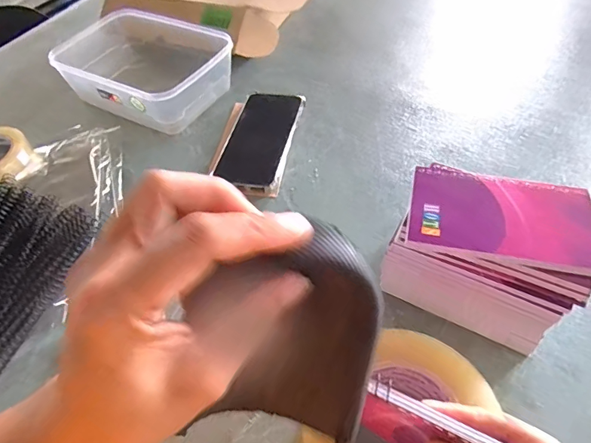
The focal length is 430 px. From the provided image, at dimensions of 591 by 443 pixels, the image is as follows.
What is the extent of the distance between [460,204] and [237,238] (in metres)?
0.246

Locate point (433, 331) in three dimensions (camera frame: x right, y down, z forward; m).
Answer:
(0.120, 0.096, 0.385)

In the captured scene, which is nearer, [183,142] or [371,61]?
[183,142]

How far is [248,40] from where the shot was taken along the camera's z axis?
2.153ft

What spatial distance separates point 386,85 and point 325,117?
11.3cm

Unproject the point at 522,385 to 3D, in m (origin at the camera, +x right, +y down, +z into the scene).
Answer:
(0.179, 0.130, 0.350)

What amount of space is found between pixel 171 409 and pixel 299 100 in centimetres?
49.4

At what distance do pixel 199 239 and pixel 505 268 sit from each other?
0.835 feet

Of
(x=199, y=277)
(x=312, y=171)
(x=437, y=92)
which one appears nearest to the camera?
(x=199, y=277)

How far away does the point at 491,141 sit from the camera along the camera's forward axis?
53.4 centimetres

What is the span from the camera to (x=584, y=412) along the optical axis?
1.104 feet

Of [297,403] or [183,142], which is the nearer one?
[297,403]

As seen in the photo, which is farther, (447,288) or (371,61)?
(371,61)

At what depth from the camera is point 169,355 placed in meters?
0.153

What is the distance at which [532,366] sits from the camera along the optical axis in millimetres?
358

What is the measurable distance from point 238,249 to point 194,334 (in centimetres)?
3.8

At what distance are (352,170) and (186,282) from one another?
396 mm

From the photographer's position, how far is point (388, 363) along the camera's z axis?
1.055 feet

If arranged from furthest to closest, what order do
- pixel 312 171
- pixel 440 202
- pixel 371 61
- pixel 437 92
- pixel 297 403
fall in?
pixel 371 61, pixel 437 92, pixel 312 171, pixel 440 202, pixel 297 403

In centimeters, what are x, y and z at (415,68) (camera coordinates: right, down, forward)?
(17.7, -22.5, 64.9)

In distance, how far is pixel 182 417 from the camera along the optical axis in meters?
0.158

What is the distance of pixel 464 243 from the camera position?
32.4cm

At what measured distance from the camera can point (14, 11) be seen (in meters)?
1.149
